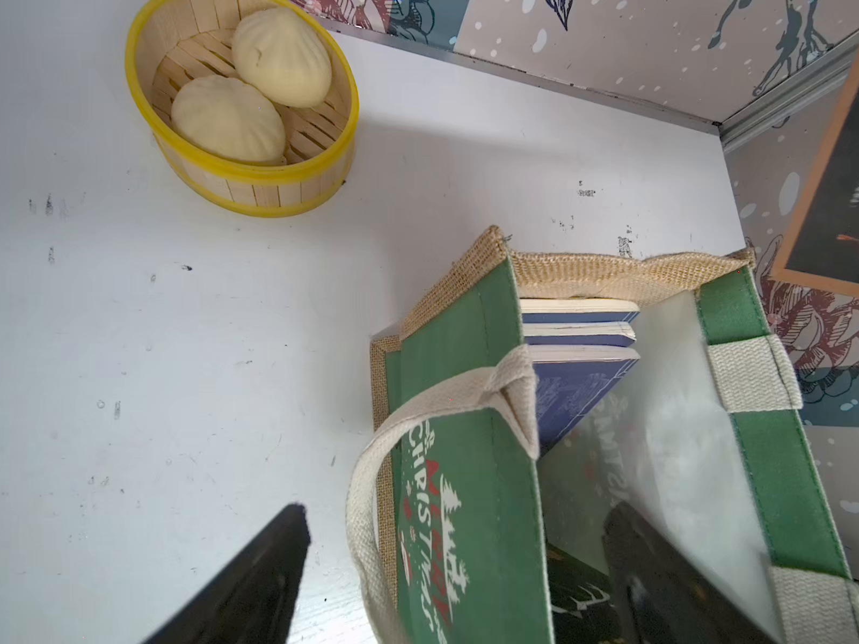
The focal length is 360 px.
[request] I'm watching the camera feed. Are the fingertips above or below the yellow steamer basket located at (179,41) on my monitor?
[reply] below
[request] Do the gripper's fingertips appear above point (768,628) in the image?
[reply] yes
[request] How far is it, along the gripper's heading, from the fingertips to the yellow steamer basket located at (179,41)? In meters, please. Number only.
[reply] 0.306
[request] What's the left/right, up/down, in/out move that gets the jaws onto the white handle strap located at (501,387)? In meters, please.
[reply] right 0.017; up 0.005; forward 0.046
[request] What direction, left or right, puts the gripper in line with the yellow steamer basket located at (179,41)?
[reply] left
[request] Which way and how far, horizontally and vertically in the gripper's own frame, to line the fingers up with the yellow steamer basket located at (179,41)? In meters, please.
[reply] left 0.231; up 0.143
